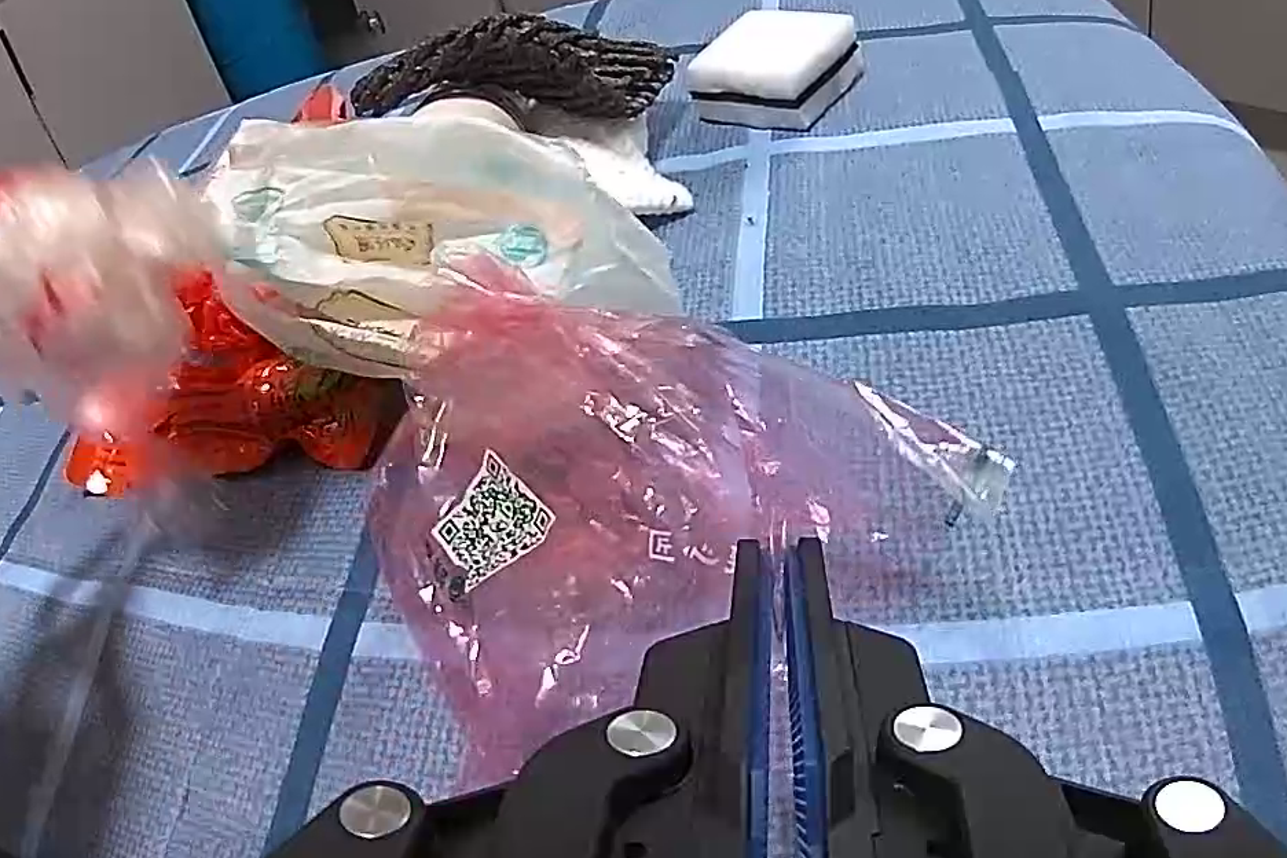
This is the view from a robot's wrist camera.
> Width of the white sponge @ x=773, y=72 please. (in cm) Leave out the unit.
7.3
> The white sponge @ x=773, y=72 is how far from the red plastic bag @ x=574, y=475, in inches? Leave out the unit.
8.6
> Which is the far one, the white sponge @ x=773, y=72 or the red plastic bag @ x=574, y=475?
white sponge
